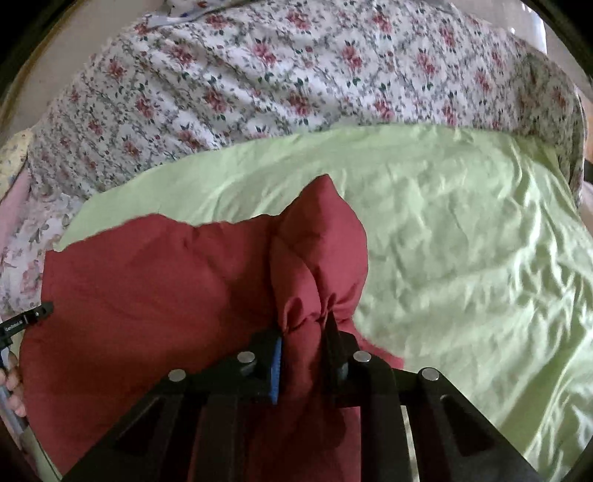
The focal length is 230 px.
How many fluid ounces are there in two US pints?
There are 32 US fluid ounces in two US pints.
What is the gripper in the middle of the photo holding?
A piece of red cloth.
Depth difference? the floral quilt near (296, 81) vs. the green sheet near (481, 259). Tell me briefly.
108 millimetres farther.
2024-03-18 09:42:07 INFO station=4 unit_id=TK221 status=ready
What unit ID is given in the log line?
The unit ID is TK221.
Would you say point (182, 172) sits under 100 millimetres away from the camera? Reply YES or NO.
NO
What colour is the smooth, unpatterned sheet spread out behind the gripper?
The sheet is pale green.
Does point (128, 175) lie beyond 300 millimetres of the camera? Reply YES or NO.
YES
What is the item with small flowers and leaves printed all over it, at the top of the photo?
It is a piece of floral fabric, such as a quilt or bed cover.
